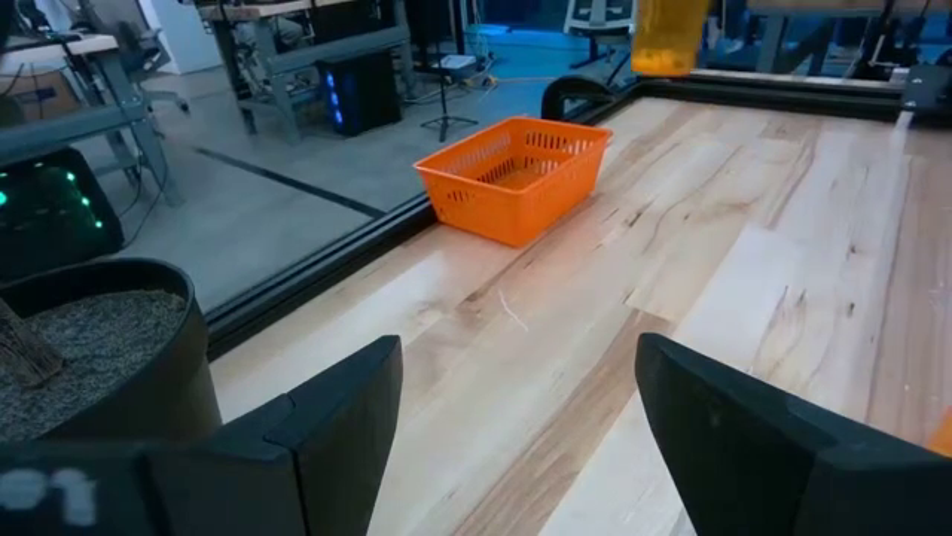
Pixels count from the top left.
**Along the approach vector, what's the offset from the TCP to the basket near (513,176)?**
40.2 cm

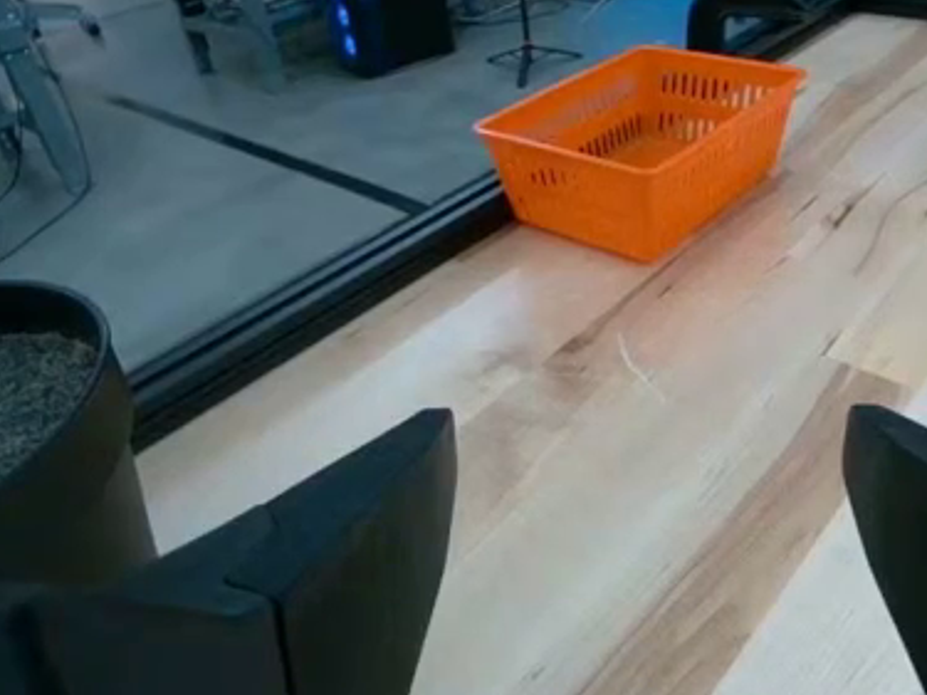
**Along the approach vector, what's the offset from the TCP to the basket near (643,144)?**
40.2 cm

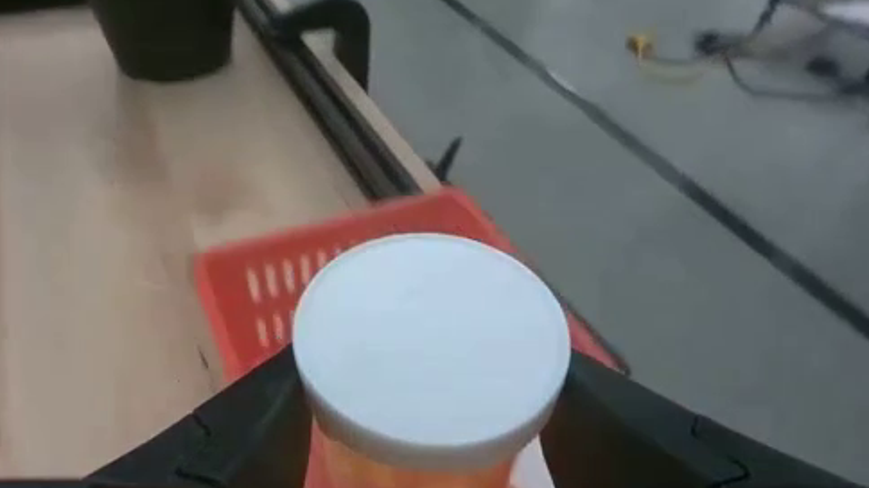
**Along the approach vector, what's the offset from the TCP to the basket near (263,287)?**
11.2 cm

